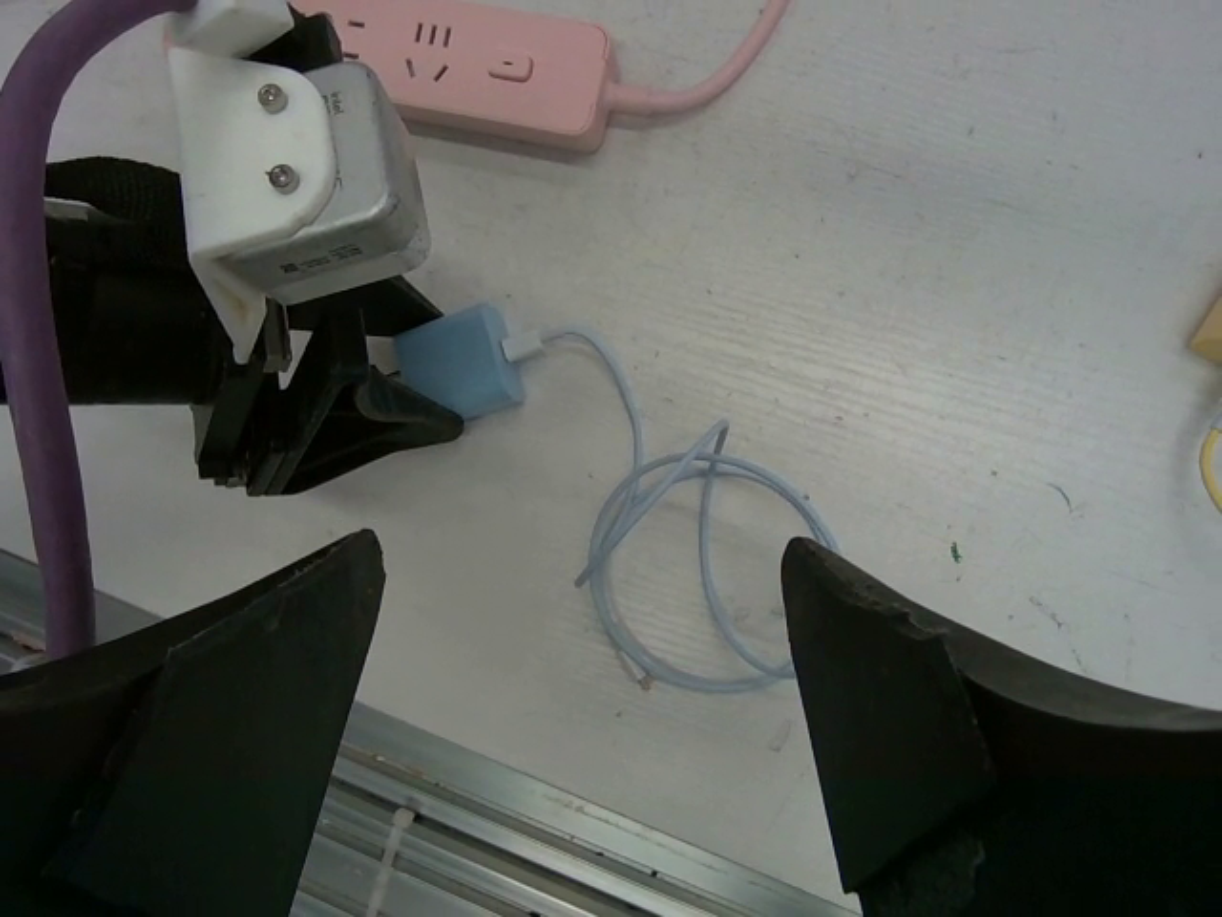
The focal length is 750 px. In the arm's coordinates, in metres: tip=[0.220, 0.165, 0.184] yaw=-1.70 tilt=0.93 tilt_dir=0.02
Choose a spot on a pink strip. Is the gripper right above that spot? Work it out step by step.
Pink strip: at (506, 67)
Spot straight below the gripper: (676, 522)
Gap right in the image: about -0.064 m
Gap up in the image: about 0.180 m
Image right, in the arm's axes = (cos(yaw), sin(yaw)) = (cos(-1.70), sin(-1.70)) = (-0.129, -0.992)
Image up, in the arm's axes = (-sin(yaw), cos(yaw)) = (0.992, -0.129)
Move = gap right * image right + gap up * image up = -0.064 * (-0.129, -0.992) + 0.180 * (0.992, -0.129) = (0.187, 0.040) m
Goal = tip + move = (0.220, 0.165) + (0.187, 0.040) = (0.407, 0.205) m
Distance to move = sqrt(0.187^2 + 0.040^2) = 0.191 m
Lined up (within 0.02 m)? 0.191 >= 0.02, so no
